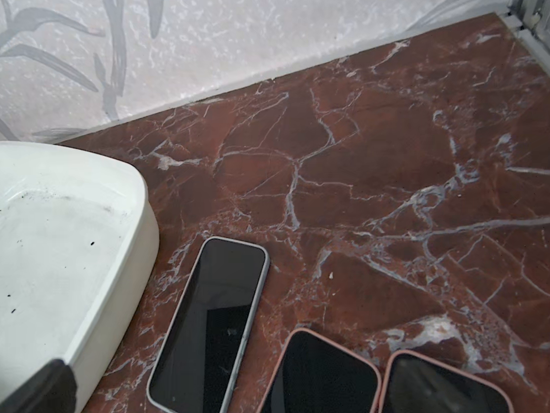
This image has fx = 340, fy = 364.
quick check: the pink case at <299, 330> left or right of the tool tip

right

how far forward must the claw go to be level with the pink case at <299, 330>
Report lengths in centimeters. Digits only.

13.9

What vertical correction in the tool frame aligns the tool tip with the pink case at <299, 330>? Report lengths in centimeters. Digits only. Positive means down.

14.3

